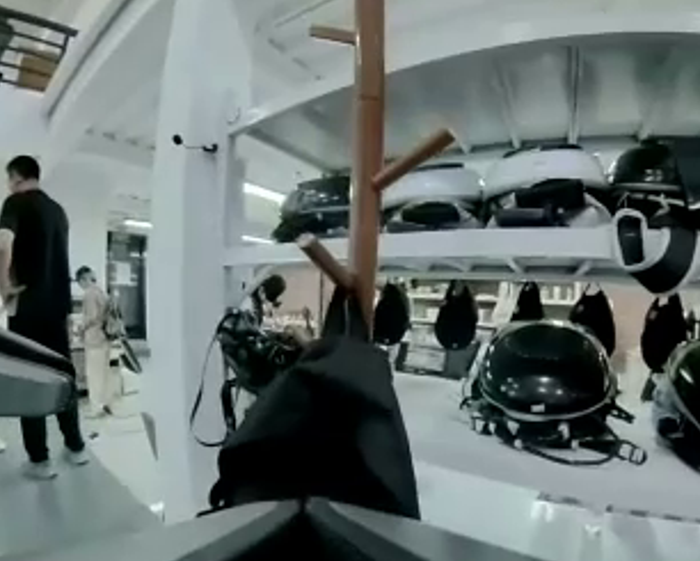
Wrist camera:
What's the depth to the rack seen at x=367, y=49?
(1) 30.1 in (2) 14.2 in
2
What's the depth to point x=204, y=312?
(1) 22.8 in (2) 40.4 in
2
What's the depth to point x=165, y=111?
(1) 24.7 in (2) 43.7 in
2
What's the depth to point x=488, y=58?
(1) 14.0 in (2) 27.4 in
2
